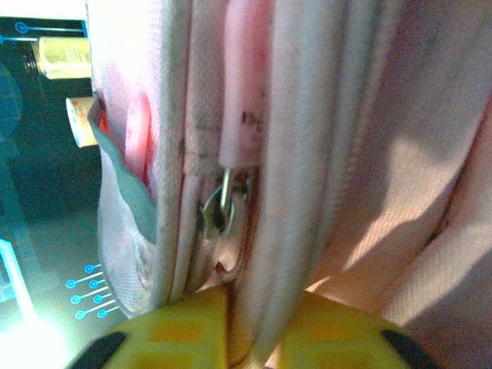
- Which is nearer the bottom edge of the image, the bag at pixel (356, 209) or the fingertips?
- the fingertips
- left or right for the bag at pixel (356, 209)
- right
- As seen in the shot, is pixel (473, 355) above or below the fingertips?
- below
